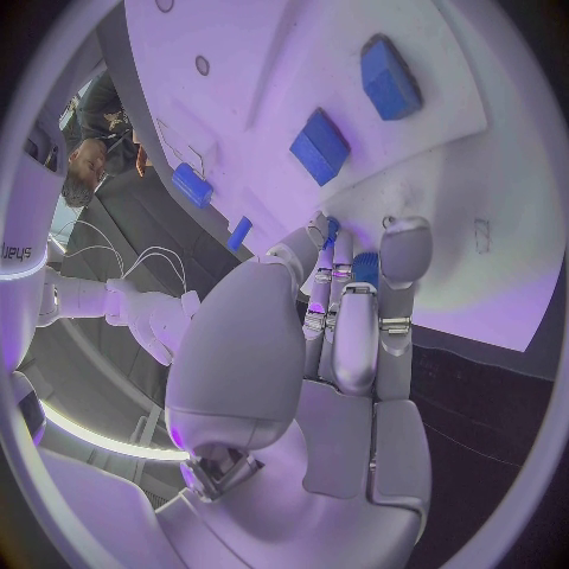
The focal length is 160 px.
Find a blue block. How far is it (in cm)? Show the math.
Position in the image: (319, 147)
Edge pixels: (304, 128), (340, 170)
Size in pixels = √((340 - 304)² + (170 - 128)²) = 55 px
Actual size ≈ 2.0 cm
Distance from the camera = focal length · actual size / size in pixels = 160 · 2.0 / 55 = 5.8 cm
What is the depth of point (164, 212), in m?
1.029
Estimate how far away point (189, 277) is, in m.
1.082
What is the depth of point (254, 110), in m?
0.076
